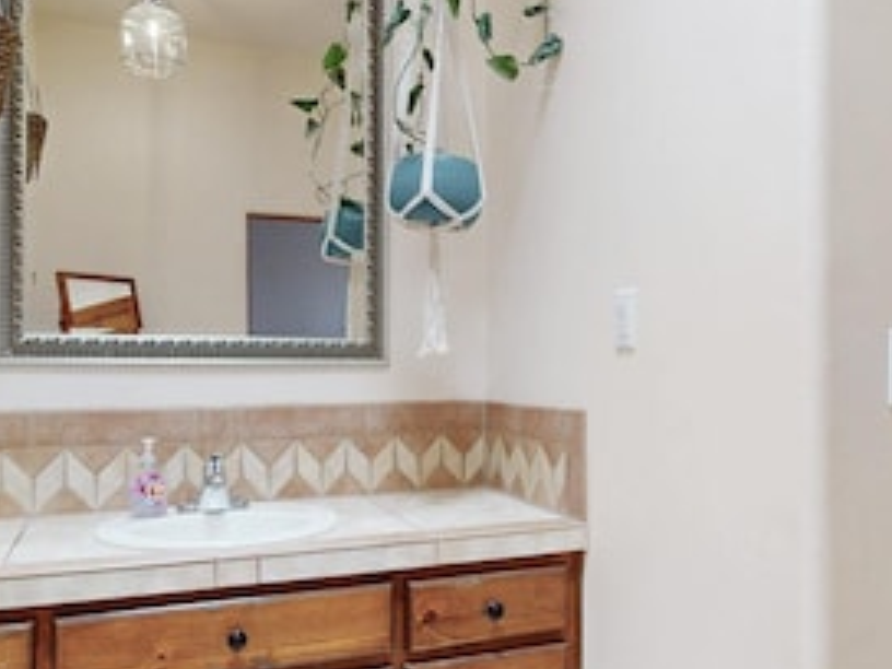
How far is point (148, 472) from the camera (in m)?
2.02
